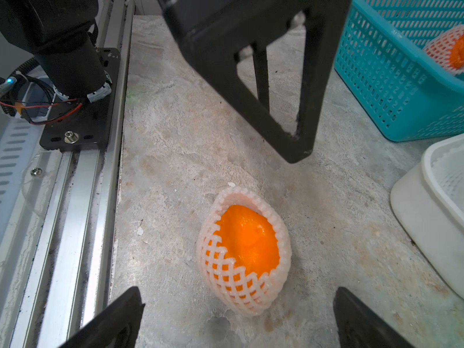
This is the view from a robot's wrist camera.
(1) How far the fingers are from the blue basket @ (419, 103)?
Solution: 30.3 centimetres
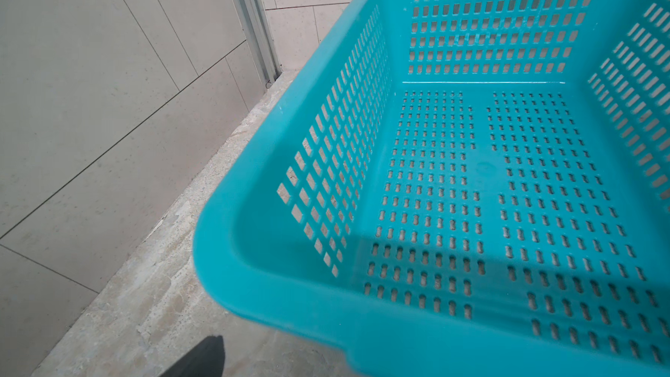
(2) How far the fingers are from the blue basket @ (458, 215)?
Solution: 13.4 centimetres
